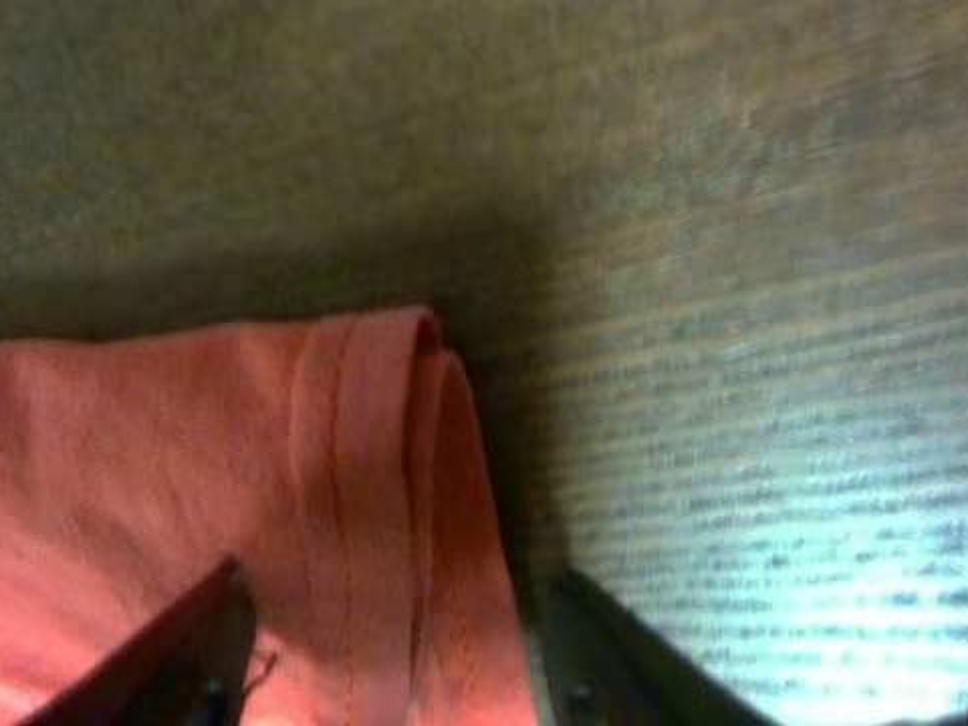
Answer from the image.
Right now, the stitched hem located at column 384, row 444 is 2.6cm from the gripper tips.
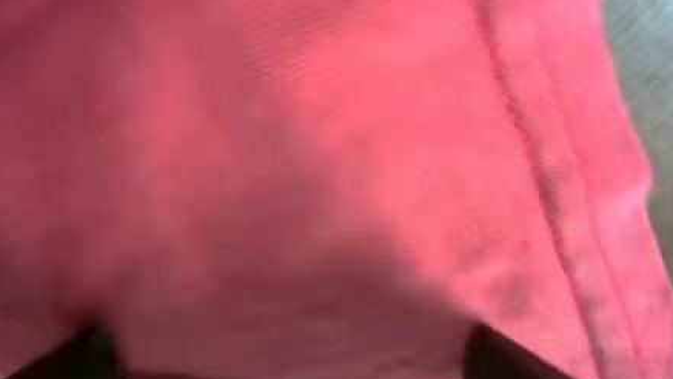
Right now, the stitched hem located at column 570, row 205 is 5.6cm from the gripper tips.
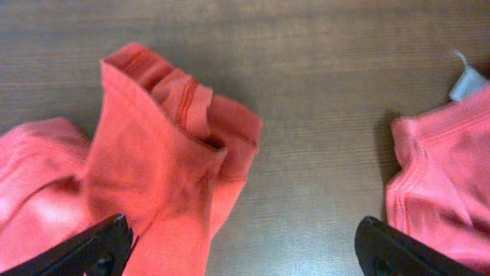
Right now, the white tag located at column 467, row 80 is 21.5cm from the gripper tips.
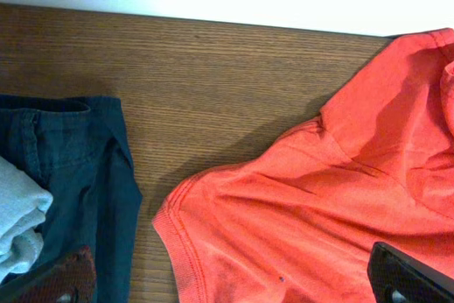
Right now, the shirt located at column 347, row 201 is 17.4cm from the gripper tips.
